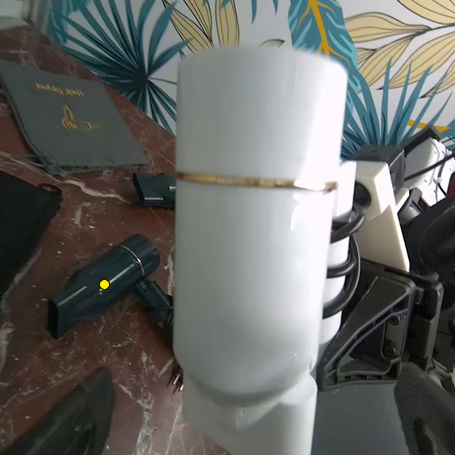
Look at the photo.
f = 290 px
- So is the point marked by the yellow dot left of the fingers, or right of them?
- Left.
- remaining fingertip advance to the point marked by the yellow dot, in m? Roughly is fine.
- 0.24 meters.
